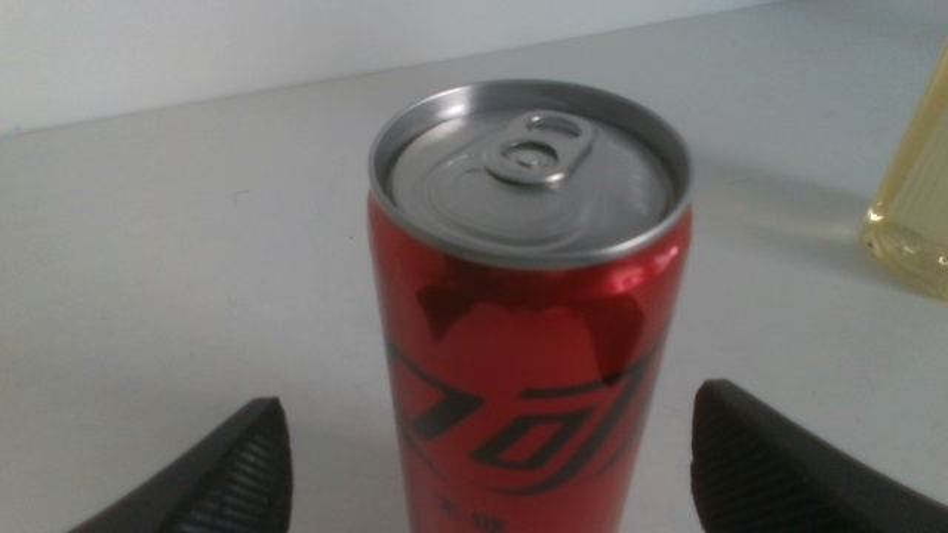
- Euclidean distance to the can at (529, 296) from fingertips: 3.5 cm
